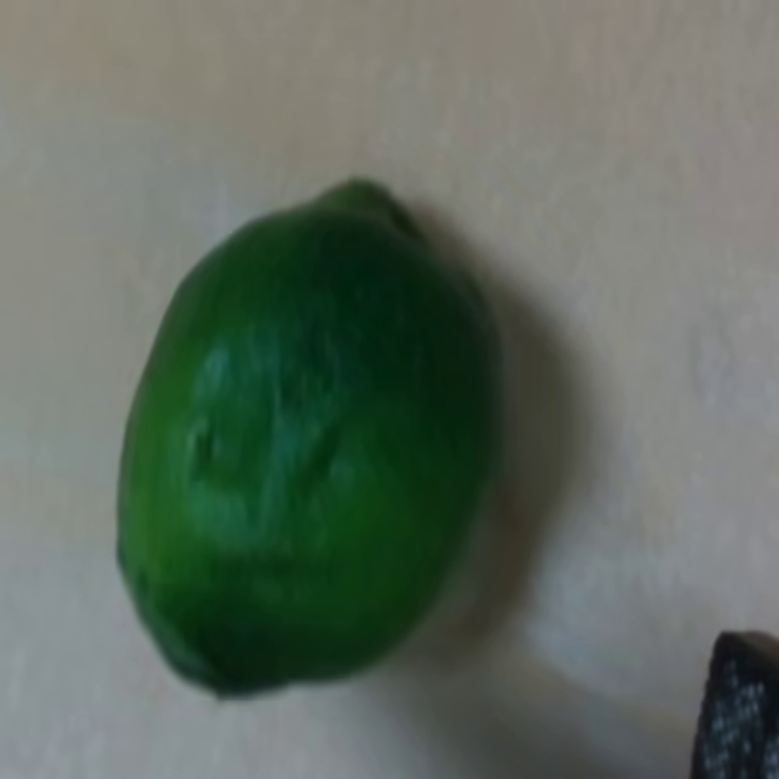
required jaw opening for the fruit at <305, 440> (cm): 6
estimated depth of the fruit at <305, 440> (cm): 16
